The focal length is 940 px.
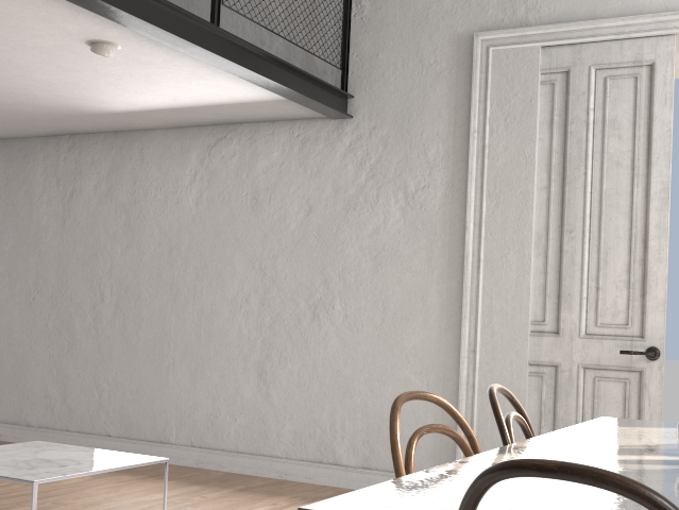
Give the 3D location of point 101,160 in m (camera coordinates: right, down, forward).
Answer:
(-1.84, -0.73, 7.37)

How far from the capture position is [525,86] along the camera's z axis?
5.79 m

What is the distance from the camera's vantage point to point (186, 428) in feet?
22.2

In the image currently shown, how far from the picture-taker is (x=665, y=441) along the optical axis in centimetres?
271

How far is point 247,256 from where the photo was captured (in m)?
6.65

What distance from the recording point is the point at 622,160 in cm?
551

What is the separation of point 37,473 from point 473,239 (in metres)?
3.02

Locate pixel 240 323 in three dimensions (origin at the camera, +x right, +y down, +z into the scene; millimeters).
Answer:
(-695, 483, 6630)

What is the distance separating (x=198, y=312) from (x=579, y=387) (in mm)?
2789

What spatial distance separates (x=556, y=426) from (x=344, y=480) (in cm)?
145

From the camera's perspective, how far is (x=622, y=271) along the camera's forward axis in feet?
17.9

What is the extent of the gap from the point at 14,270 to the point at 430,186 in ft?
12.1

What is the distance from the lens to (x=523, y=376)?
5.63m

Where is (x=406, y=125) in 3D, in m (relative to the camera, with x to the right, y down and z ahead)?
(0.44, -0.84, 6.15)

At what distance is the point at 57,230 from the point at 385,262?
2.90 meters

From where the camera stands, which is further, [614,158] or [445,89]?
[445,89]

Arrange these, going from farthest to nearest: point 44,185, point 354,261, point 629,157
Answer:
point 44,185 > point 354,261 > point 629,157

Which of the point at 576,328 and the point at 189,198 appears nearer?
the point at 576,328

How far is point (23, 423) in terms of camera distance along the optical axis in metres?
7.53

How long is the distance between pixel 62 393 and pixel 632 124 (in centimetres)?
468

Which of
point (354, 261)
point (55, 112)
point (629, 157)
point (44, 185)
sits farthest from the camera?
point (44, 185)

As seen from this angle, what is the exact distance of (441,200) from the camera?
19.6ft
